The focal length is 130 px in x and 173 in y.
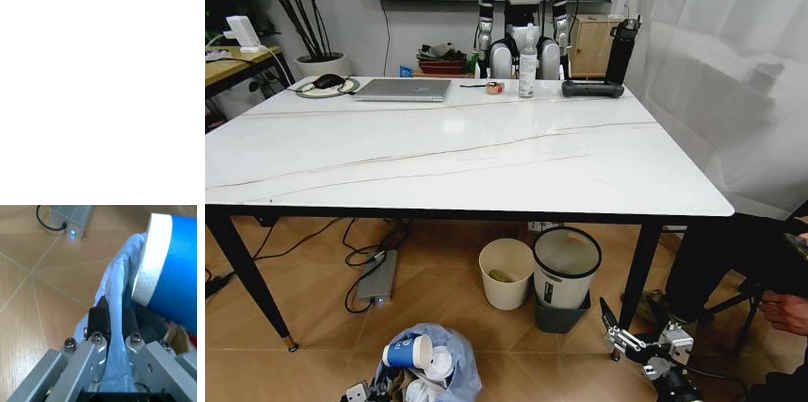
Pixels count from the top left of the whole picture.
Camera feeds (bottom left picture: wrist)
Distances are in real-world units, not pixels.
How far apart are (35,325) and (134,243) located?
0.30 m

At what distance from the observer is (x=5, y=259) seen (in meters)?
0.39

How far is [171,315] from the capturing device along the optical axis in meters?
0.10

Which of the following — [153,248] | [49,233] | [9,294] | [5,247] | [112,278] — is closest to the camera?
[153,248]

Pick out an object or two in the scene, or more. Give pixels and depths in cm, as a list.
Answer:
- blue bag (116, 328): 9.8 cm
- cup (189, 282): 8.6 cm

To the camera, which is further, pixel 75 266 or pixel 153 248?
pixel 75 266

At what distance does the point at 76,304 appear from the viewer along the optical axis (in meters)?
0.39

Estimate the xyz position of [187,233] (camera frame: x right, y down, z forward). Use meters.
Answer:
(0.058, -0.034, 0.087)

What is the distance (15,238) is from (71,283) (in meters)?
0.22

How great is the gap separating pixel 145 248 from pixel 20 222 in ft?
1.70

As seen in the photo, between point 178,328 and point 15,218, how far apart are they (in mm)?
565

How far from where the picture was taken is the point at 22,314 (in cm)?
33.8

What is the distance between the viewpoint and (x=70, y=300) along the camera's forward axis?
1.297 ft

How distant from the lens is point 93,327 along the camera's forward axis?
100mm

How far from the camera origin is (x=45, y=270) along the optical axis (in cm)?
41.3

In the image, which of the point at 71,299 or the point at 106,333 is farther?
the point at 71,299

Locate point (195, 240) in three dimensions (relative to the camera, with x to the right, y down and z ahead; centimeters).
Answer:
(6.2, -3.0, 8.5)

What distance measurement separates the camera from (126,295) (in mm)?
130
